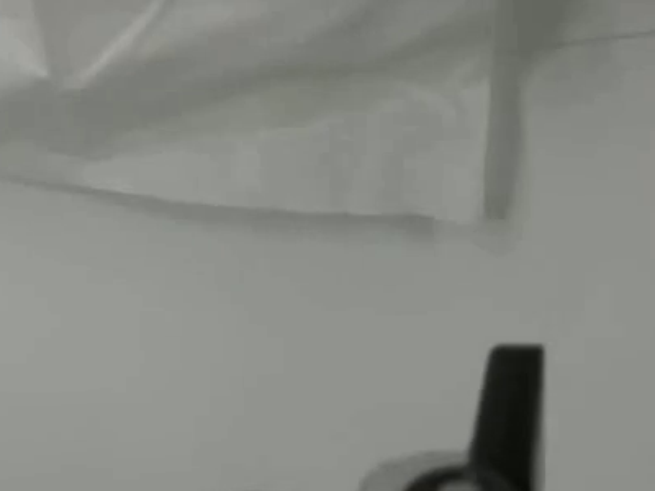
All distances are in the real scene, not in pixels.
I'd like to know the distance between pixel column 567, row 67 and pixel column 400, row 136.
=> 5.0 centimeters
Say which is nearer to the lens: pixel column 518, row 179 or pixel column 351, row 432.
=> pixel column 518, row 179
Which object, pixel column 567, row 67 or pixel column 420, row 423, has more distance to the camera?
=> pixel column 420, row 423
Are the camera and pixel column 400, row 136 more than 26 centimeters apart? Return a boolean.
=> true
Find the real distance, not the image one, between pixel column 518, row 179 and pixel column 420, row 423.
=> 9.8 centimeters
